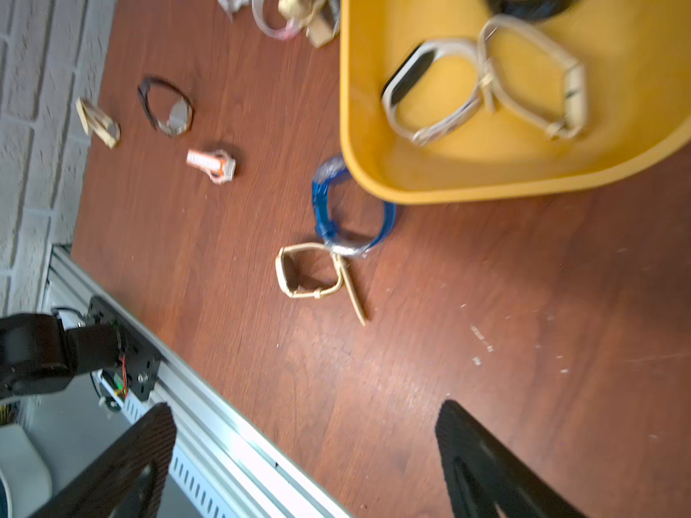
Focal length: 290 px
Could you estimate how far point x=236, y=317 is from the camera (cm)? 30.9 cm
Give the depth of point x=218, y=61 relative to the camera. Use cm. 33.1 cm
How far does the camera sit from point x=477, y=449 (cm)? 8.1 cm
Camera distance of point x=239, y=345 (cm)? 30.6 cm
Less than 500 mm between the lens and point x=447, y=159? Yes
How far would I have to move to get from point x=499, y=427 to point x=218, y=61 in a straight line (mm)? 431 mm
